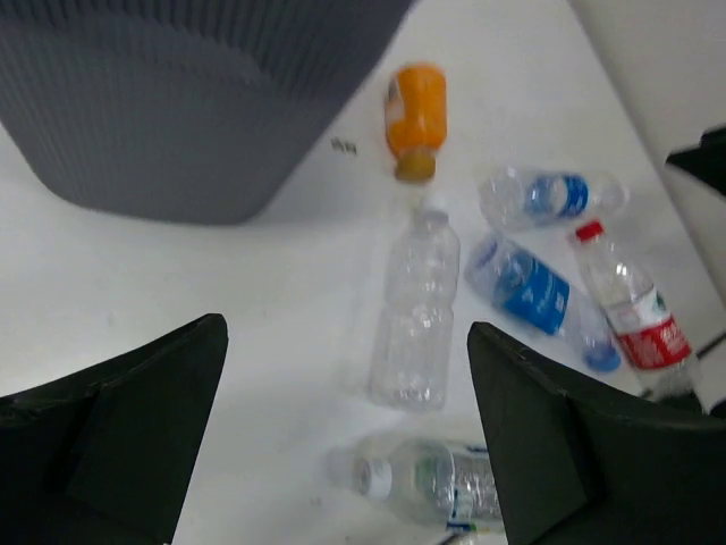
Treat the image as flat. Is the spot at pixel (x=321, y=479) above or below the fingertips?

The spot at pixel (x=321, y=479) appears below the fingertips in the image.

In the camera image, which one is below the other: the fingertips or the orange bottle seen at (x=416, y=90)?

The fingertips appear below the orange bottle seen at (x=416, y=90) in the camera image.

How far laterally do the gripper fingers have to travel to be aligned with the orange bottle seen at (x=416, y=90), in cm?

6cm right or so.

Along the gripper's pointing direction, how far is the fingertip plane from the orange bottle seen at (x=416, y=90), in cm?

The orange bottle seen at (x=416, y=90) is 35cm ahead.

